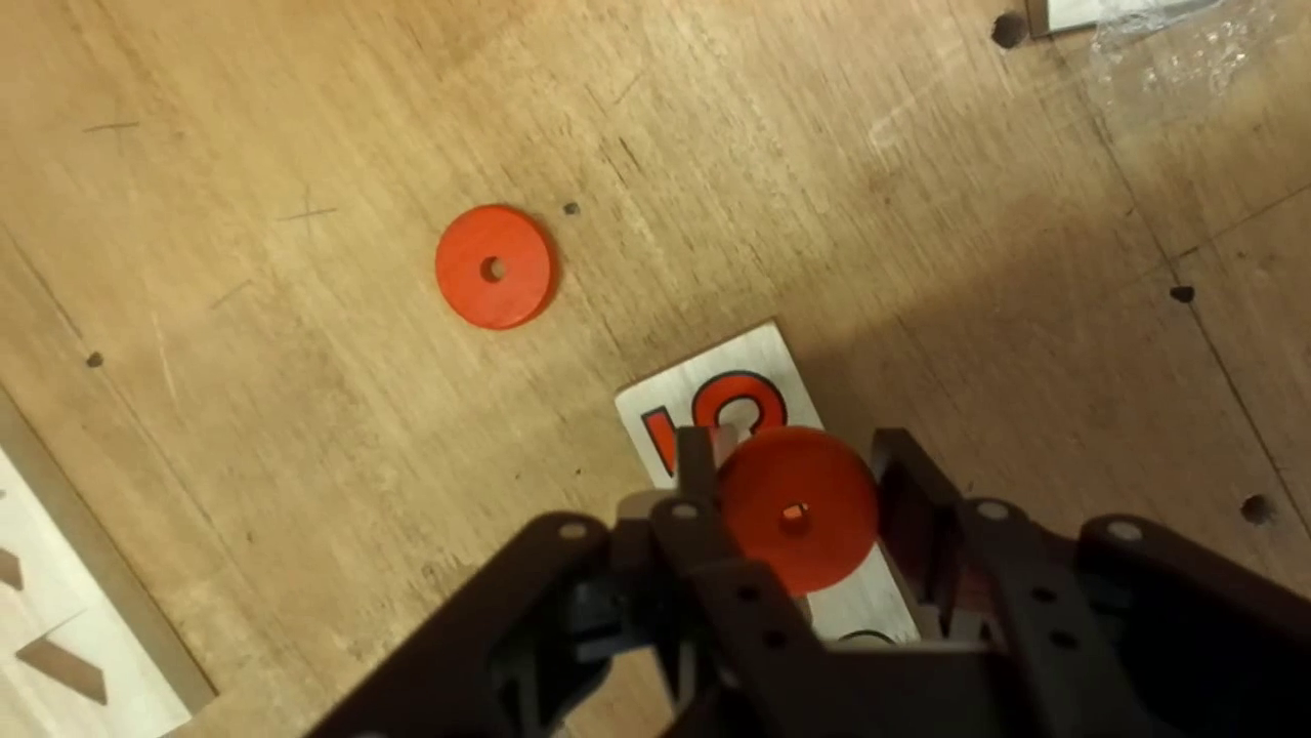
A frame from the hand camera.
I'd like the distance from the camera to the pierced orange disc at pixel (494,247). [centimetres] 22.3
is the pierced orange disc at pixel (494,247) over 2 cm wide yep
